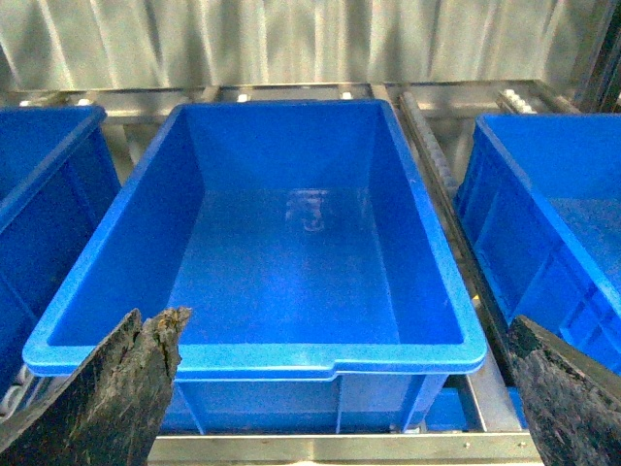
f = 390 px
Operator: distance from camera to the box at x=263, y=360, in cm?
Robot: 28 centimeters
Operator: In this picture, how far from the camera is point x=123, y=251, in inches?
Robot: 17 inches
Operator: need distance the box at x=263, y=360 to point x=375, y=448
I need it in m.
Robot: 0.16 meters
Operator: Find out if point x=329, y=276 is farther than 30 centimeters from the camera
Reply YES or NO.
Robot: YES
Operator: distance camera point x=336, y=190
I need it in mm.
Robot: 763 millimeters
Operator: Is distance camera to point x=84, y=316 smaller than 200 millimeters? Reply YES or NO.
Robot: NO
